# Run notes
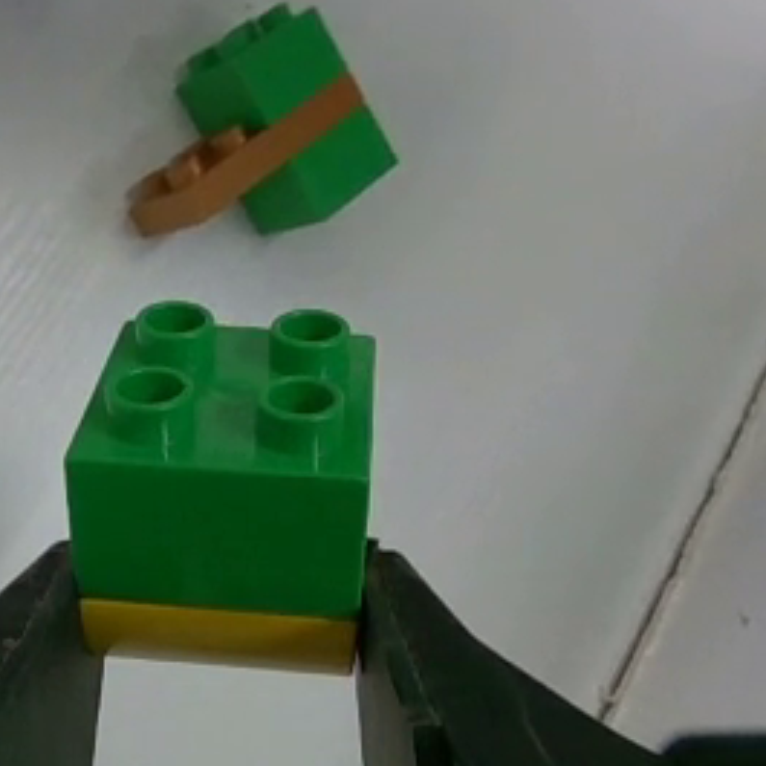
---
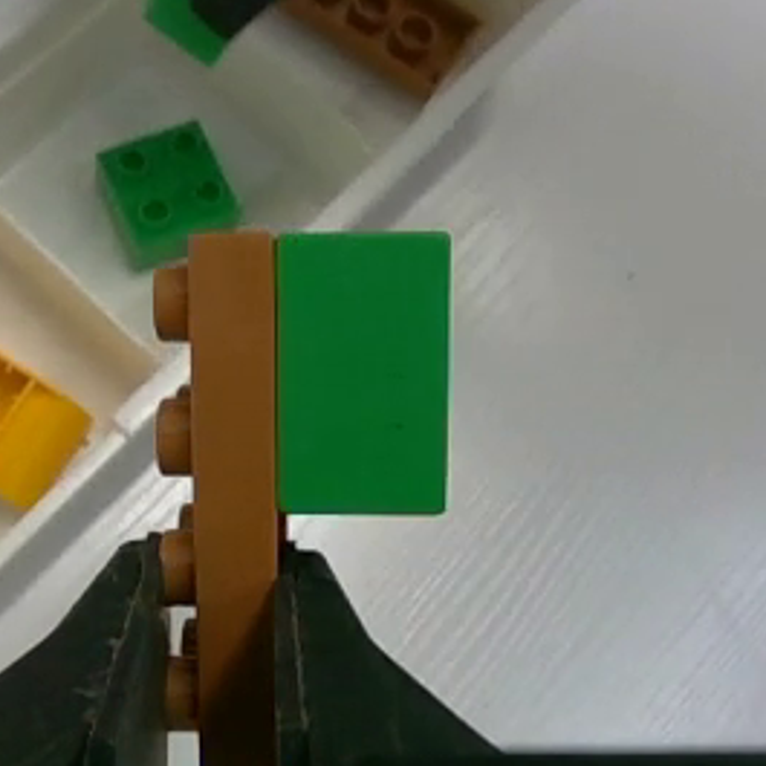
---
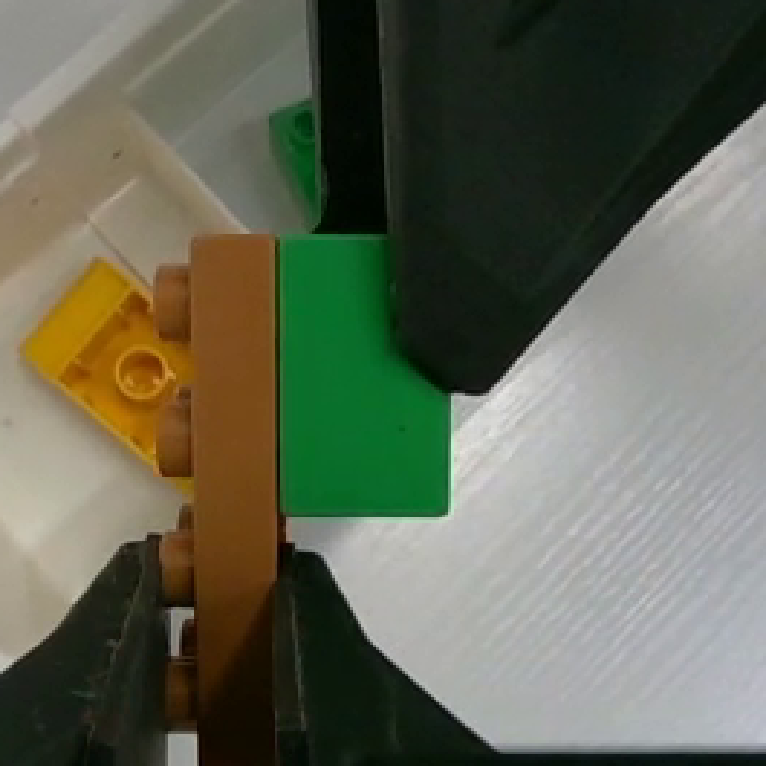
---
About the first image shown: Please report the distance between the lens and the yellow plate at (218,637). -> 0.129 m
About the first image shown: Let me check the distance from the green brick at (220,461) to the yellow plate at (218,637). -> 0.024 m
